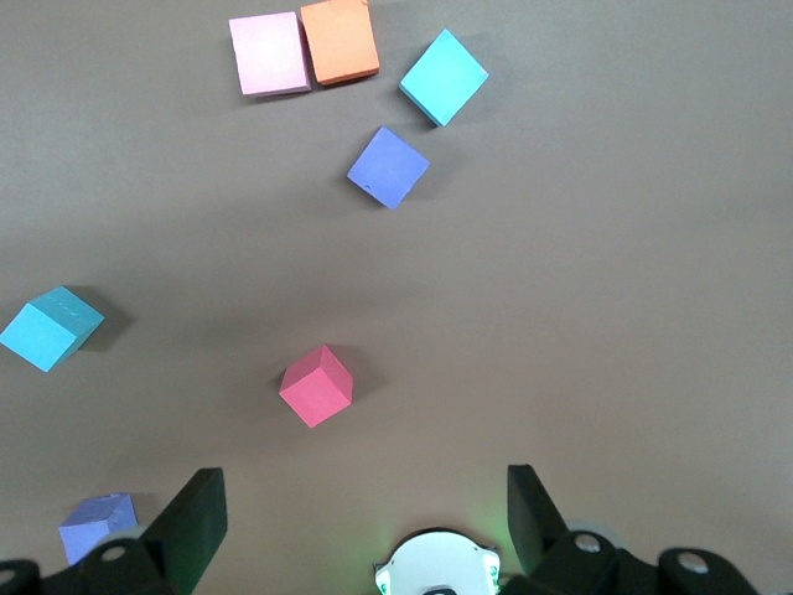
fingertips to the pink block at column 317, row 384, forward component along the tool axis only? about 37.3 centimetres
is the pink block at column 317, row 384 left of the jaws yes
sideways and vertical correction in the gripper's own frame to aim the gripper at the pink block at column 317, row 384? 7.8 centimetres to the left, 8.1 centimetres down
